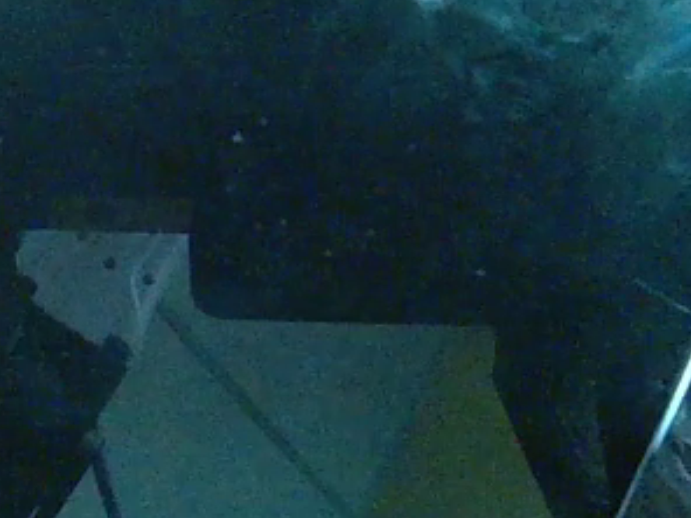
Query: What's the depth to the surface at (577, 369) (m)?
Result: approximately 0.080 m
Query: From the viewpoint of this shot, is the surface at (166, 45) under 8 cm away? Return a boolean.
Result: true
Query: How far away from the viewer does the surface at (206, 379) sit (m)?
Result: approximately 0.079 m
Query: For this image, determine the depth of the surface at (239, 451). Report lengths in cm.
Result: approximately 8.3 cm
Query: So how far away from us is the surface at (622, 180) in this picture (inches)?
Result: approximately 2.8 in
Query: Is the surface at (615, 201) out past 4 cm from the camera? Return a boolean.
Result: true
